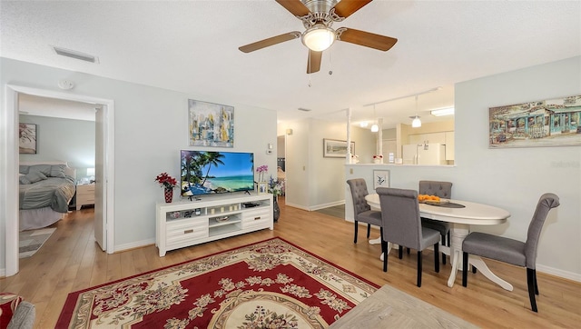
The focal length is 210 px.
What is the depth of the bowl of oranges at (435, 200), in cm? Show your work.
Edges: (417, 197), (449, 202)
Real size ≈ 39.2 cm
Size in the image = √((449 − 417)² + (202 − 197)²) = 32 px
Depth = focal length × real size ÷ size in the image = 210 × 39.2 ÷ 32 = 257.2 cm
